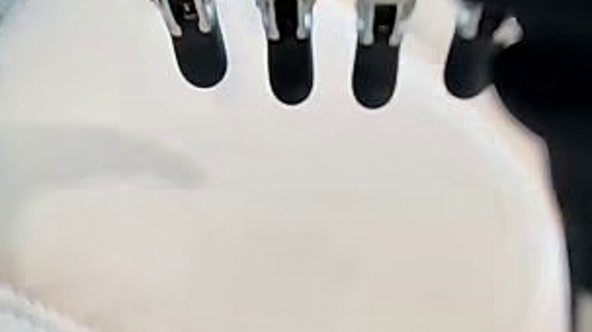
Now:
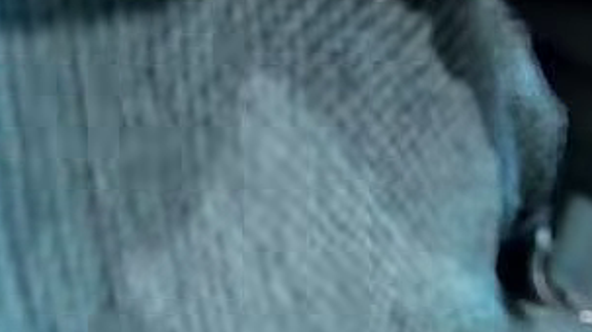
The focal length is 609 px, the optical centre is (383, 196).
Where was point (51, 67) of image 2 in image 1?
out of view
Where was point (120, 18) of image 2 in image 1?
out of view
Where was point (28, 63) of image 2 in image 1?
out of view
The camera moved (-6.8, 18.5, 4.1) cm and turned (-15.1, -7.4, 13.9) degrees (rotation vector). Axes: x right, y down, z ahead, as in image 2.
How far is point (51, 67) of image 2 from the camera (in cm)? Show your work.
Match in image 1: out of view, so can't triangulate
Estimated depth ≈ 7.4 cm
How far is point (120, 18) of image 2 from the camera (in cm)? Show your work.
Match in image 1: out of view, so can't triangulate
Estimated depth ≈ 7.8 cm
